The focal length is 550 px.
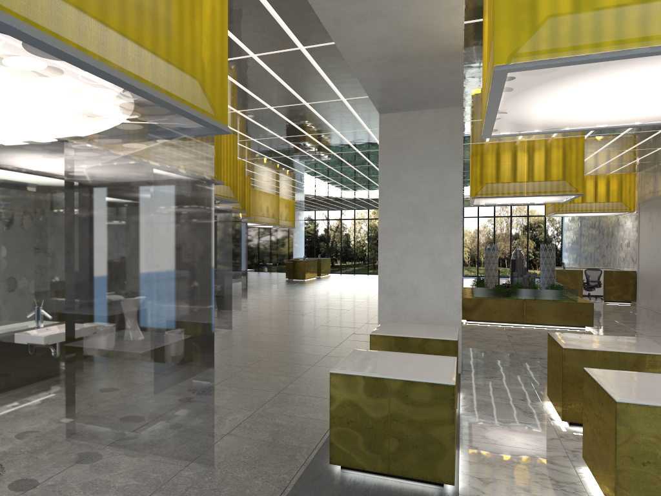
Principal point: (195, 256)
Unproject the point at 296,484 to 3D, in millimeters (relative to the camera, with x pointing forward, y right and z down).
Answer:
(5917, 1065, 2451)

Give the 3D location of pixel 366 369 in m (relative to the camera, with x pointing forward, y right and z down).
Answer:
(6.28, 1.94, 1.29)

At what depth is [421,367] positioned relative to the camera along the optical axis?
6.42 m

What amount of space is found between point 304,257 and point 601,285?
777 inches

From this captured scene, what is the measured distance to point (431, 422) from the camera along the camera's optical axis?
18.9 feet

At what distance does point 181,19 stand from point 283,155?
51.1 ft

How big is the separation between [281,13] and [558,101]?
3769 millimetres

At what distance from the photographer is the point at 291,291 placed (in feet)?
102

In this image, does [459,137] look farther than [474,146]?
No

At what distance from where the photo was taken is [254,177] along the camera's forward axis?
26799 mm

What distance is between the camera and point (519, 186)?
17408 mm

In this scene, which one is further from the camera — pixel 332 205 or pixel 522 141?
pixel 332 205

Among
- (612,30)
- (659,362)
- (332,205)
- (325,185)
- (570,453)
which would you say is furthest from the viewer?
(332,205)

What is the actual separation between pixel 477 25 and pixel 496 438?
236 inches

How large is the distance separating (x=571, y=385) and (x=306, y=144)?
11.8 metres

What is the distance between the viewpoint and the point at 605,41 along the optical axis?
4.57 metres

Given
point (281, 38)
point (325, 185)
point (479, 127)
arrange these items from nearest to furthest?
point (281, 38) < point (479, 127) < point (325, 185)

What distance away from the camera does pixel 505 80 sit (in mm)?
5192

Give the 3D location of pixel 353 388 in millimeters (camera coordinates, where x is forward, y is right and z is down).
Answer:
(6093, 1729, 1460)

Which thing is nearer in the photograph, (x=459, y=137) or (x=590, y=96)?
(x=590, y=96)

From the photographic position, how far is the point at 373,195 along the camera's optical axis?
119 ft

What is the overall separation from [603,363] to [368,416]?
158 inches

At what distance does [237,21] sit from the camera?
8.20 metres
